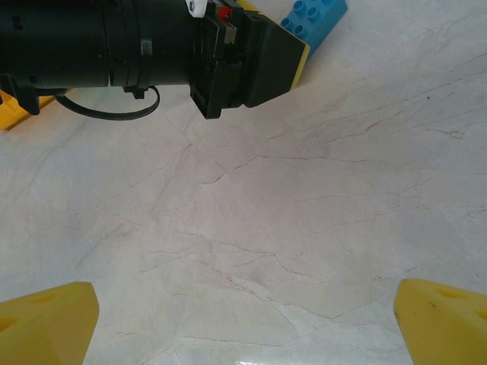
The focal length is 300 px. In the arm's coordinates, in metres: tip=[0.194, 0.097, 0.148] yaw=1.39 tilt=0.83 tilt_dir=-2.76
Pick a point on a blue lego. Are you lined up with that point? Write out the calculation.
Blue lego: at (312, 19)
Spot straight below the gripper: (345, 268)
Error right in the picture ≈ -0.004 m
Error up in the picture ≈ 0.188 m
Picture right, in the arm's axes = (cos(yaw), sin(yaw)) = (cos(1.39), sin(1.39)) = (0.180, 0.984)
Picture up, in the arm's axes = (-sin(yaw), cos(yaw)) = (-0.984, 0.180)
Move = error right × picture right + error up × picture up = -0.004 × (0.180, 0.984) + 0.188 × (-0.984, 0.180) = (-0.186, 0.030) m
Goal = tip + move = (0.194, 0.097) + (-0.186, 0.030) = (0.008, 0.127) m
Distance to move = √((-0.186)² + 0.030²) = 0.188 m
Lined up (within 0.02 m)? 0.188 ≥ 0.02, so no
